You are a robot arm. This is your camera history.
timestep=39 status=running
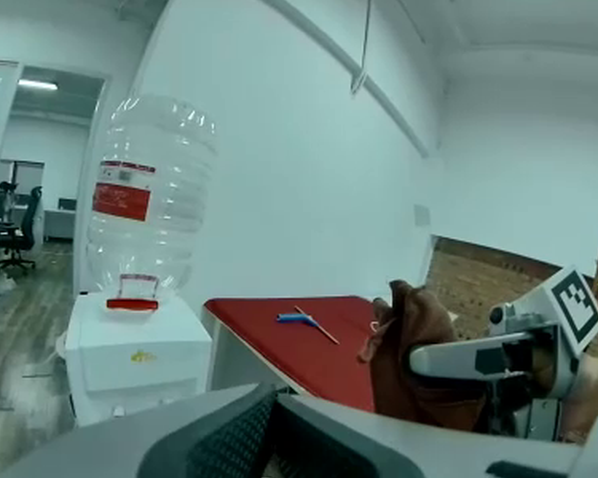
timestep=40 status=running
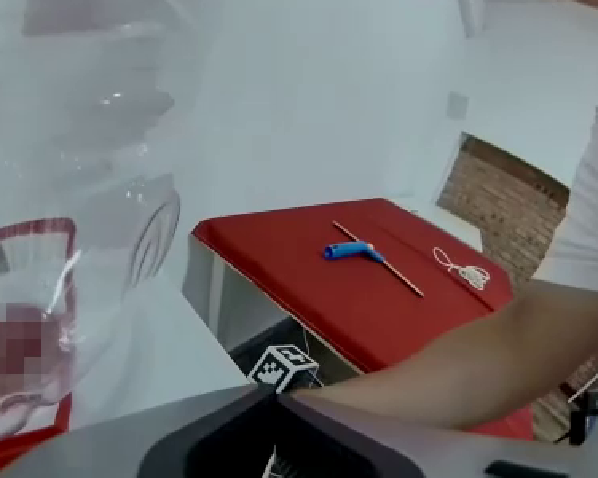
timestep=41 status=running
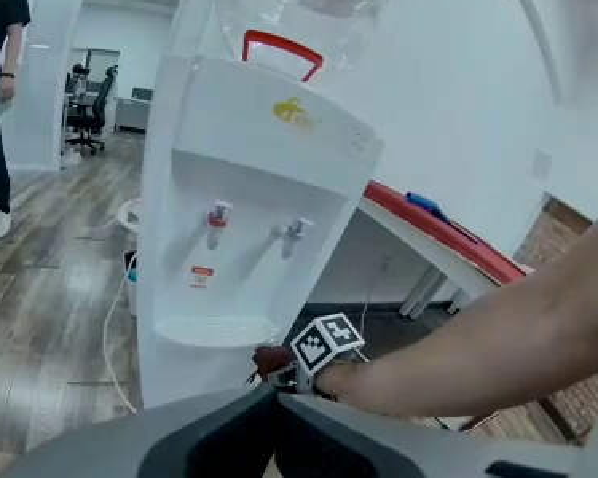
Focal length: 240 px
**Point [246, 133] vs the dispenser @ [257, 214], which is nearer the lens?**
point [246, 133]

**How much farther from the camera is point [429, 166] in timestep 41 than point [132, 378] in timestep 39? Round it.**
70 cm

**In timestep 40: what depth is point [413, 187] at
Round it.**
161 cm

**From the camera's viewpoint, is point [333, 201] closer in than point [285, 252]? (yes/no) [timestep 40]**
no

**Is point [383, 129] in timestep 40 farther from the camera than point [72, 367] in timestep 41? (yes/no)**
yes

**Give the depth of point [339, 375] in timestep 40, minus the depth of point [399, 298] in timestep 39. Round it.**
85 cm

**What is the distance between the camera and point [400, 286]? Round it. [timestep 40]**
53 cm

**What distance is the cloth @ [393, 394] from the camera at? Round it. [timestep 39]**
16 cm

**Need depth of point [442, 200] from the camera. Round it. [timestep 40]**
194 cm

